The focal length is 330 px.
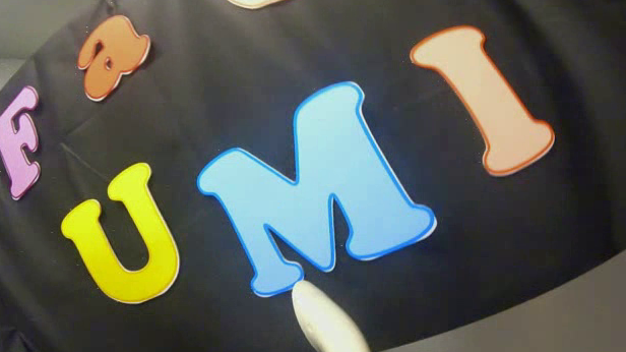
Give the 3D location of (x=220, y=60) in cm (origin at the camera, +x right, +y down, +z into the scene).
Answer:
(-16.9, -26.7, 60.4)

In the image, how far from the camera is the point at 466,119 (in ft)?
1.686

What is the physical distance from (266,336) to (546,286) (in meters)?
0.549

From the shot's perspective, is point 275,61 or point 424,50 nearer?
point 424,50

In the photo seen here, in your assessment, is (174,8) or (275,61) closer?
(275,61)

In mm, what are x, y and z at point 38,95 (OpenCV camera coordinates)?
(-748, -319, 687)

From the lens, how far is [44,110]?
2.239 ft

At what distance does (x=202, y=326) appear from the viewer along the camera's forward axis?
1.897 feet

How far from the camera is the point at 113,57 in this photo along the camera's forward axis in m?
0.655

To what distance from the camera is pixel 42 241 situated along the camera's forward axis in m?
0.655

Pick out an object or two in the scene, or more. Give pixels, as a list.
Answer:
- black cloth wall (516, 10)

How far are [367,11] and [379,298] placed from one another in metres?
0.591

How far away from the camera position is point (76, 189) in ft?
2.132

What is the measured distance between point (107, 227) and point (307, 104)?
20.45 inches

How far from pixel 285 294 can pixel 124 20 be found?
0.825 metres

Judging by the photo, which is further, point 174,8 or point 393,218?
point 174,8

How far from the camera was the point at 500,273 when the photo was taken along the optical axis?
0.488 meters

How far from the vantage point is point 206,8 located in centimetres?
61.5
